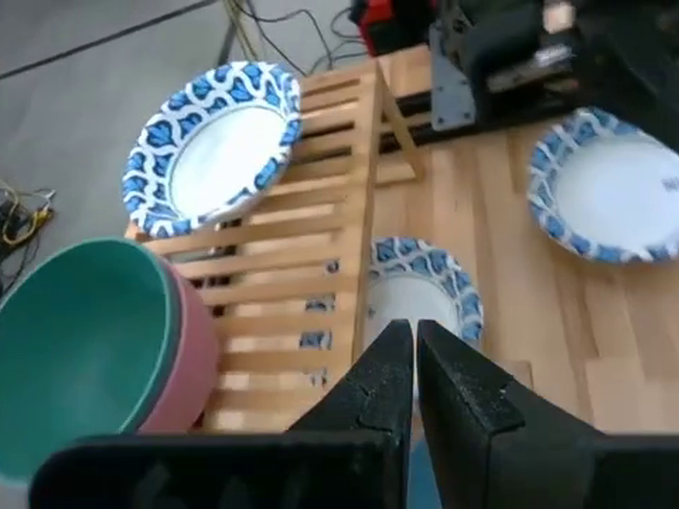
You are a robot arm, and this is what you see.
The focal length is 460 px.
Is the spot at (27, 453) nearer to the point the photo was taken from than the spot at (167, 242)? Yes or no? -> yes
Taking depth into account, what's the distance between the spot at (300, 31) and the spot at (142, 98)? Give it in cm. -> approximately 99.0 centimetres
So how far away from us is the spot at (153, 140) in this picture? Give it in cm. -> approximately 43.5 centimetres
